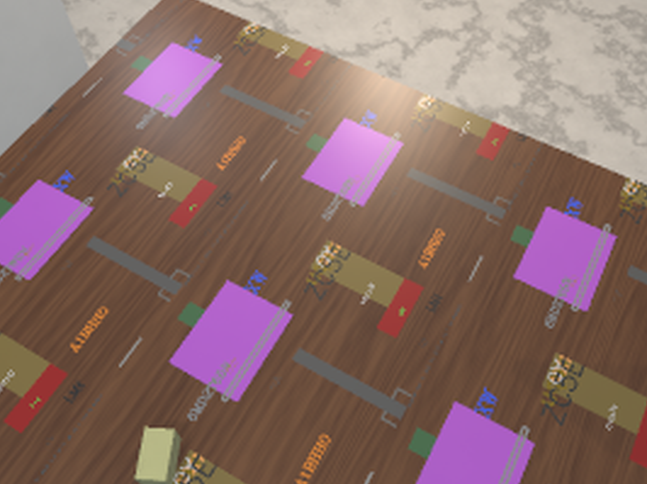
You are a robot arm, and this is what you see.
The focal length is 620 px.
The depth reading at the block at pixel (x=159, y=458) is 410 mm.
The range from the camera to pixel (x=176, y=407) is 455 mm.
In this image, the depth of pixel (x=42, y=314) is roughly 490 mm.
